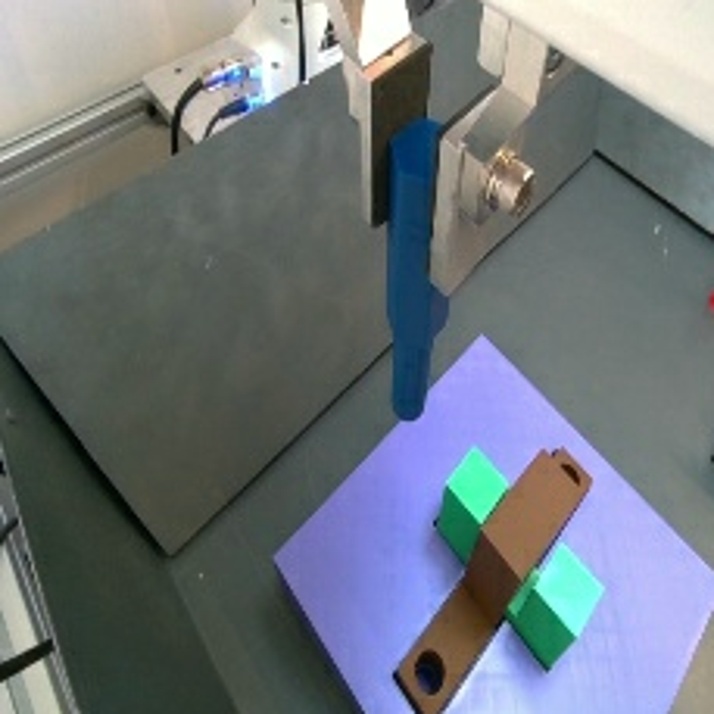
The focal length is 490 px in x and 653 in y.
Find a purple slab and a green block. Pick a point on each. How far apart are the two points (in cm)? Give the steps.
Purple slab: at (369, 569), depth: about 34.2 cm
Green block: at (559, 600), depth: about 28.3 cm
Offset in the image plane: about 11.4 cm
Depth offset = 34.2 - 28.3 = 5.9 cm
Total distance = sqrt(offset in the image plane^2 + depth offset^2) = sqrt(11.4^2 + 5.9^2) = 12.8 cm
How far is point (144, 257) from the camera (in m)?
0.37
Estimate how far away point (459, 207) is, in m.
0.12
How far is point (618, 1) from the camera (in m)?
0.07
